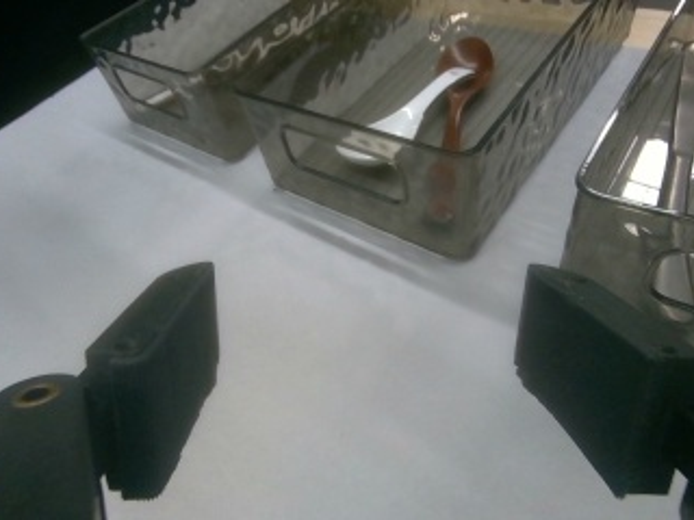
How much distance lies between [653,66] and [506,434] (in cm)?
19.6

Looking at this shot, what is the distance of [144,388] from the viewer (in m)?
0.065

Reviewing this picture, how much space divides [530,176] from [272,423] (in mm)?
206

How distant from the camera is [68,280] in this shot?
0.306m

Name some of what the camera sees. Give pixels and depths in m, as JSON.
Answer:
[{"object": "red-brown spoon", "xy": [467, 59], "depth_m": 0.349}, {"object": "white spoon", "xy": [406, 120], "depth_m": 0.321}]

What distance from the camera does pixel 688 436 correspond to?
69 millimetres

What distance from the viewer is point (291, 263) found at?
11.11 inches

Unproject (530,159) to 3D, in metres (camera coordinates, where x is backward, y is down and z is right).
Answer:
(-0.275, -0.058, 0.105)

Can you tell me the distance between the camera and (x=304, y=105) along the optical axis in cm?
32.9

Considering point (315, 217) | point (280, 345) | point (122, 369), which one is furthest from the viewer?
point (315, 217)

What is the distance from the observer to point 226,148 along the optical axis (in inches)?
13.56

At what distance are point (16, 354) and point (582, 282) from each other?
312mm

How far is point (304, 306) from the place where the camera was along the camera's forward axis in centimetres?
26.0

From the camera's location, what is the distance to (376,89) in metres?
0.376

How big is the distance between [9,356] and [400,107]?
1.019 ft

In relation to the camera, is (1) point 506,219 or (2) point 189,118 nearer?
(1) point 506,219

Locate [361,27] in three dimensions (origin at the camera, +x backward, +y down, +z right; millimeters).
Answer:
(-370, -183, 11)

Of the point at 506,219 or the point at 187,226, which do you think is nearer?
the point at 506,219
